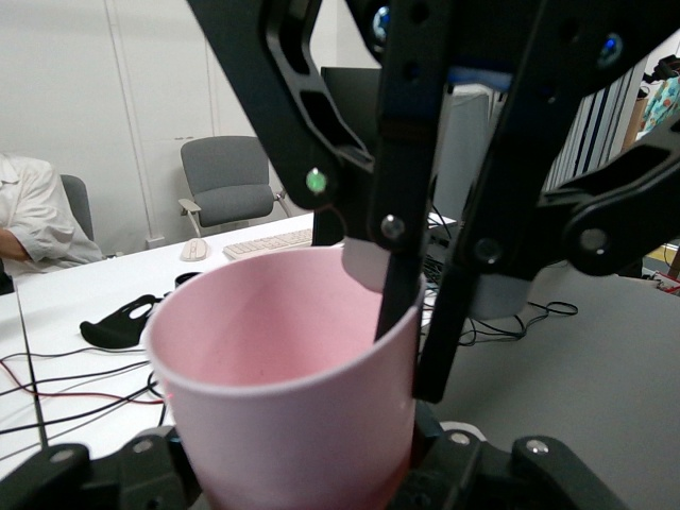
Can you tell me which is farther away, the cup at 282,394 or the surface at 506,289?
I'd go with the surface at 506,289.
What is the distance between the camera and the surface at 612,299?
About 0.926 m.
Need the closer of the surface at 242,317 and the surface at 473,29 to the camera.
The surface at 473,29, it seems.
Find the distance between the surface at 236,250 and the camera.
1.106 m from the camera.
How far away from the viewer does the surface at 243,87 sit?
Approximately 0.087 m.
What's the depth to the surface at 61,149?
Depth: 1.806 m.
